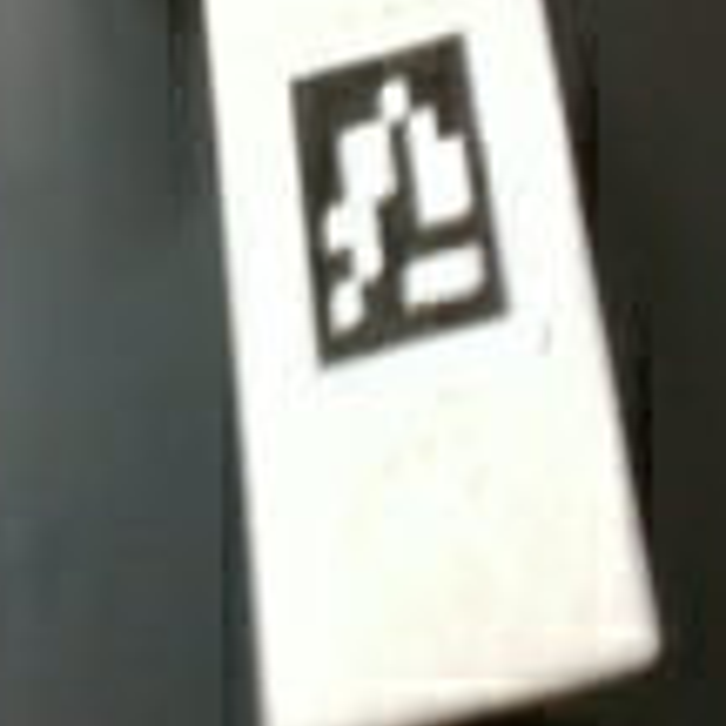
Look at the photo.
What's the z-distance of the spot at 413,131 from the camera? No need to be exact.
12 centimeters
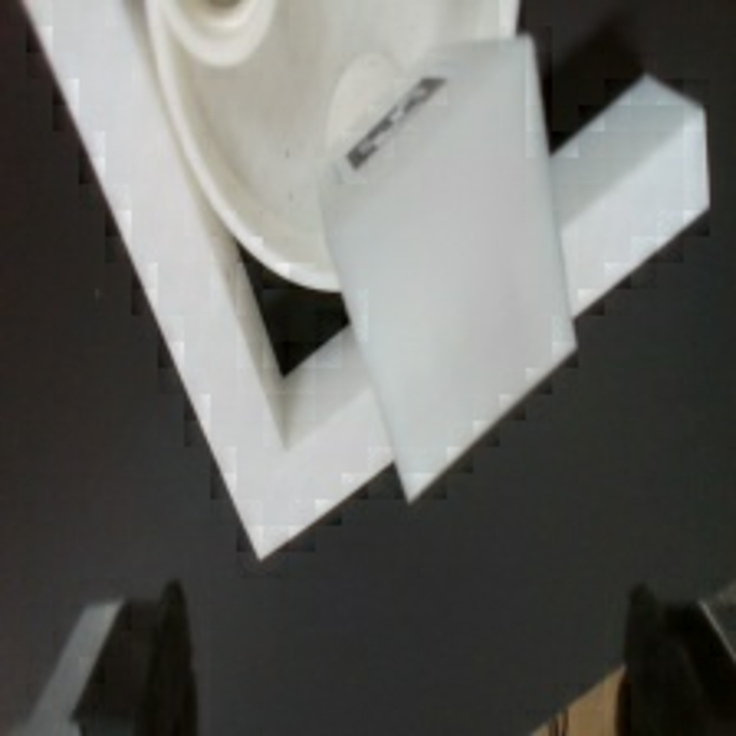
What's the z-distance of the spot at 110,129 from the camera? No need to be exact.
14 centimeters
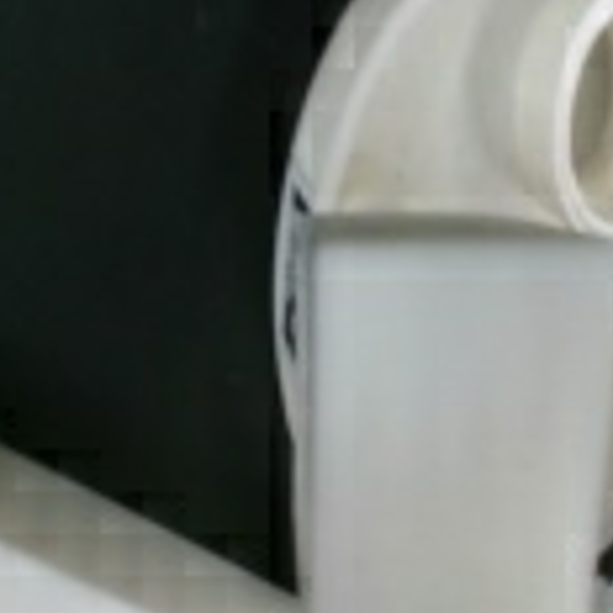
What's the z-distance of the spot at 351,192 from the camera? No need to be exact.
18 centimeters
